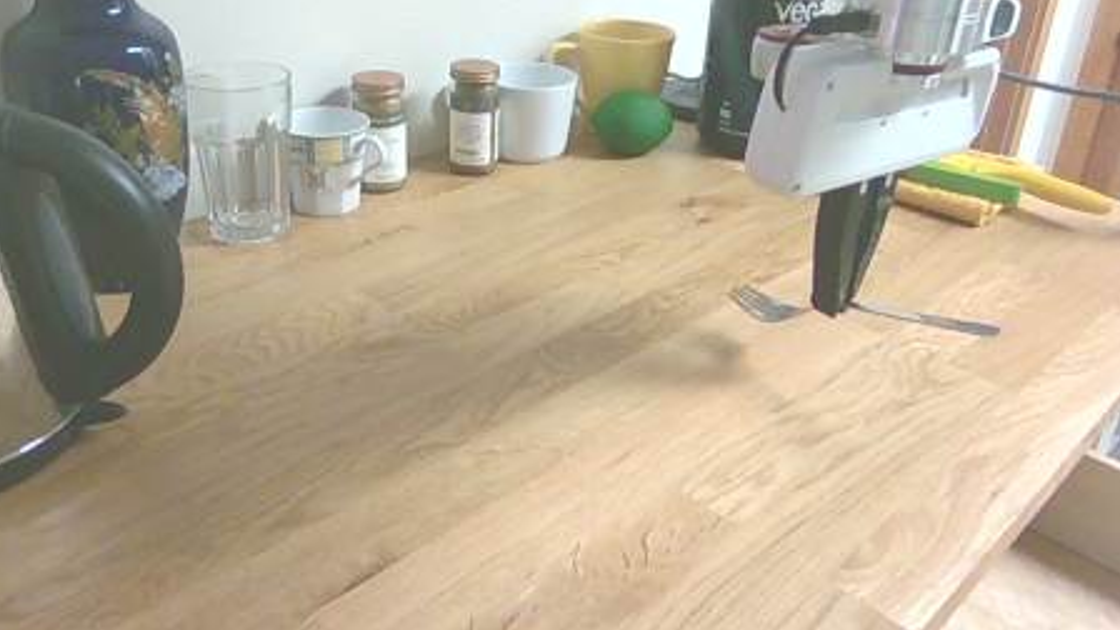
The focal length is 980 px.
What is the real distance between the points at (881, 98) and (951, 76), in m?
0.07
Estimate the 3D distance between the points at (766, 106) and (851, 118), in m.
0.05
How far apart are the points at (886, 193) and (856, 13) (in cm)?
12.9
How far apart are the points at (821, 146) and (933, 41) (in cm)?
8.2
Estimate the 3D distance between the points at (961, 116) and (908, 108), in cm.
6.5
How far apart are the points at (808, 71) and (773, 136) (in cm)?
3.9
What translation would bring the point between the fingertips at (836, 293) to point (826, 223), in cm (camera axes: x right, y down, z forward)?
-1.4, -4.5, -2.6
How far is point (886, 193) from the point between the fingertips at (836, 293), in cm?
7.4
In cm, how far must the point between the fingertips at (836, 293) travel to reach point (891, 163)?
9.3
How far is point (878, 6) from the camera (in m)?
0.53
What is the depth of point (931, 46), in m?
0.53
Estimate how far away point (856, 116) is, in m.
0.54
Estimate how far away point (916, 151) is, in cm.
59.6
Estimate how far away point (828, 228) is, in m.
0.61
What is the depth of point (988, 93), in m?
0.62
